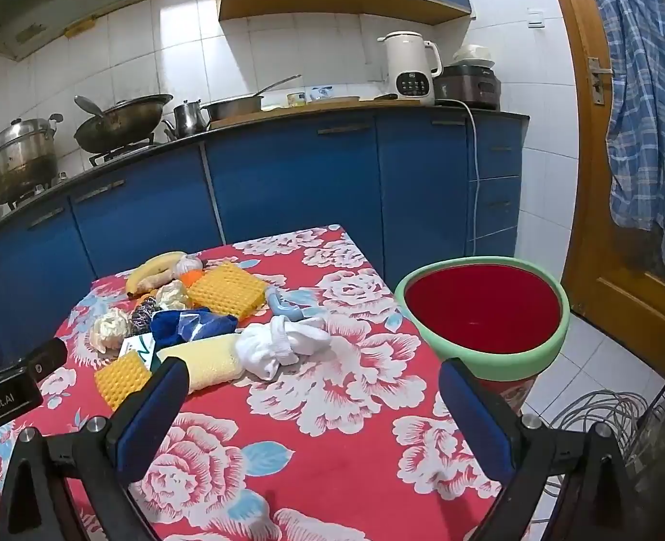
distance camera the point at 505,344 Estimated at 17.7 inches.
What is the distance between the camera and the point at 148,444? Roughly 2.6 inches.
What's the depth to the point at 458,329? That's 19.4 inches.
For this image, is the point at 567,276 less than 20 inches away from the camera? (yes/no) No.
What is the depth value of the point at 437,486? Looks like 5.8 inches.
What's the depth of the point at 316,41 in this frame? Its depth is about 39.7 inches.
